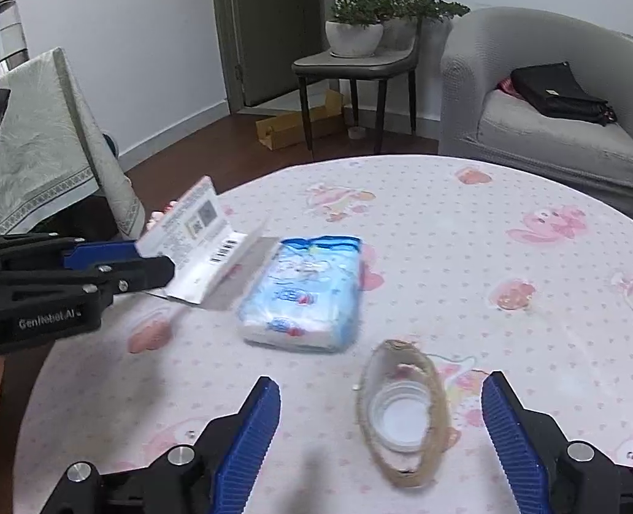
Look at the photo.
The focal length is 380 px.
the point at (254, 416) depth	4 inches
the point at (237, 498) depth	3 inches
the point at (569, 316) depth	7 inches
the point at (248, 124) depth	82 inches
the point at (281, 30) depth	92 inches
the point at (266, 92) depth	97 inches
